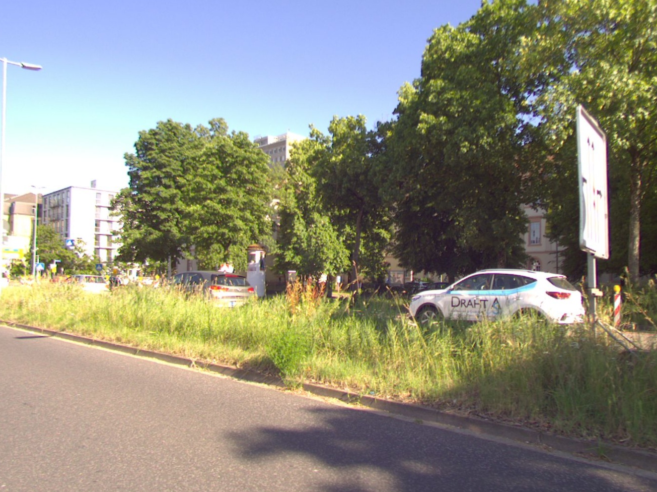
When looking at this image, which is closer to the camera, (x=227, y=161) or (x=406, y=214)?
(x=406, y=214)

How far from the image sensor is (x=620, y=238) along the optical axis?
26343mm

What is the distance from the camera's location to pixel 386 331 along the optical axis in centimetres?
691

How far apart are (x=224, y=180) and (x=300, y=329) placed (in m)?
32.7

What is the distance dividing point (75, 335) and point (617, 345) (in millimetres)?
10591

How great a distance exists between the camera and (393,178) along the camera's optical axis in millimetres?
22633

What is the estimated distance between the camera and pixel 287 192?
6057 centimetres

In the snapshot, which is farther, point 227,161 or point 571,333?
point 227,161

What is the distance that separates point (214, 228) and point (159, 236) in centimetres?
1029

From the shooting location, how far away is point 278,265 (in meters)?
59.5

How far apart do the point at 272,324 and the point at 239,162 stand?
31.3 m

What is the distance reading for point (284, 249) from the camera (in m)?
58.7

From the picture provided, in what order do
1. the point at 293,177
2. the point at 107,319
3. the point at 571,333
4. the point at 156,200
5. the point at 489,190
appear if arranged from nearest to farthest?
the point at 571,333 < the point at 107,319 < the point at 489,190 < the point at 156,200 < the point at 293,177

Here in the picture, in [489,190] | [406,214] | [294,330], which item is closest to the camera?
[294,330]

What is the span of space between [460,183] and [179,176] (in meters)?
31.5

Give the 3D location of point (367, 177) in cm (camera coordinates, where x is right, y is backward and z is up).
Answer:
(191, -2419, 322)

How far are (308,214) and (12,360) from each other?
1999 inches

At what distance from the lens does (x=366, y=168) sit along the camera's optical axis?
25431 millimetres

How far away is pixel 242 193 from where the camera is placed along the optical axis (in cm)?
3773

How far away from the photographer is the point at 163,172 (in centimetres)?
4881

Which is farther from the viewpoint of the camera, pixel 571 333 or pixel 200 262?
pixel 200 262

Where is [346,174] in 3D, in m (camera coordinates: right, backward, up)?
(0.97, -26.73, 3.75)

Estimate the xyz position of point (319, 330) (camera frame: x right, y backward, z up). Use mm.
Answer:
(-136, -7306, -1216)
